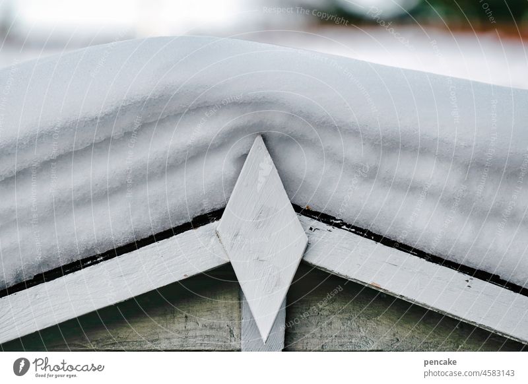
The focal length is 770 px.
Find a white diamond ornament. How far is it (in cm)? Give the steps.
Location: (262, 237)
Endpoints: (256, 138), (266, 340)
Apparent size = √((266 - 256)² + (340 - 138)²) = 202 px
True size ≈ 30.0 cm
Depth = focal length × true size / apparent size = 770 × 30.0 / 202 = 114.4 cm
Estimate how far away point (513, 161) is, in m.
1.167
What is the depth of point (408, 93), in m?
1.186
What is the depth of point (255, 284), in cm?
114.1
